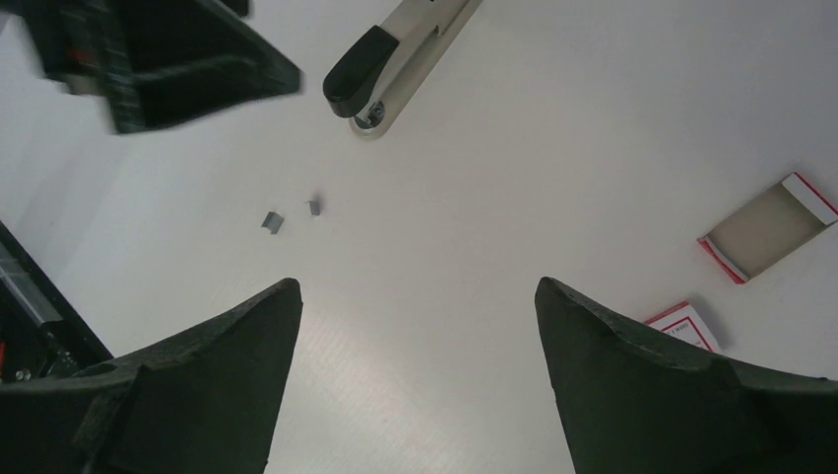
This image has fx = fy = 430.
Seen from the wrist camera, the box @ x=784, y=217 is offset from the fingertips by 0.231 m right.
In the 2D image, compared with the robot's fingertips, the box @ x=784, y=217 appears higher.
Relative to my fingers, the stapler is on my left.
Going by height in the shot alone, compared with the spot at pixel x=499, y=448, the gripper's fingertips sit higher.
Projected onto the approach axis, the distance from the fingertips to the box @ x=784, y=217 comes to 0.095 m.
